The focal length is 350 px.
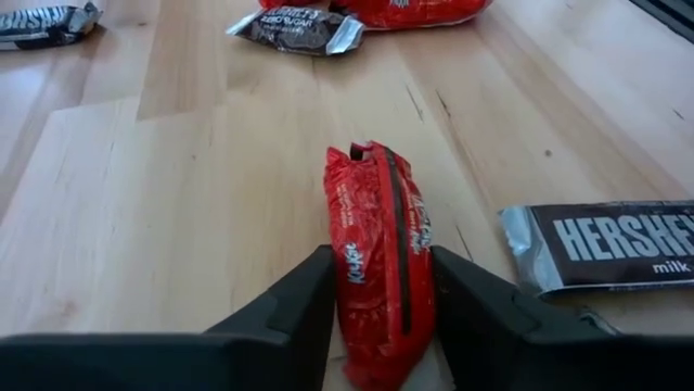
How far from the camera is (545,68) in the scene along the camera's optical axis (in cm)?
16.9

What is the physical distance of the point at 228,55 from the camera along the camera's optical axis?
191mm

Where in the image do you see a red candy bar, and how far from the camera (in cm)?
(378, 244), 9.2 cm

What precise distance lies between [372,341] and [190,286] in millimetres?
64

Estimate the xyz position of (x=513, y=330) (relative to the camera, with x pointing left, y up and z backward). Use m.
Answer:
(-0.028, -0.022, -0.059)

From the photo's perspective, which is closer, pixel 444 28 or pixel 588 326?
pixel 588 326

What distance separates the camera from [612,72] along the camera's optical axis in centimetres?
16.5

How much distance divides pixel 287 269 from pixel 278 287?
0.04 metres

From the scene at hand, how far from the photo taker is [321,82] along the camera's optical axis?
0.17m

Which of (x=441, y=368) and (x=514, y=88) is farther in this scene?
(x=514, y=88)

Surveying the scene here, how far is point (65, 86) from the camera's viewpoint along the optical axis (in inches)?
7.22

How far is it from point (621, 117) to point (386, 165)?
115mm

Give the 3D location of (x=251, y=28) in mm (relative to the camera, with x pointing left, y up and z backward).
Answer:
(54, 93, -192)

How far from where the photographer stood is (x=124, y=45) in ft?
0.67

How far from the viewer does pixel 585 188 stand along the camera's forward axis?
128mm

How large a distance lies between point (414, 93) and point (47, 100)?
0.606 ft

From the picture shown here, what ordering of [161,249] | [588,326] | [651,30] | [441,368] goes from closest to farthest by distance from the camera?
[588,326] → [441,368] → [161,249] → [651,30]

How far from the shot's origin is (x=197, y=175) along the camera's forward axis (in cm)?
14.2
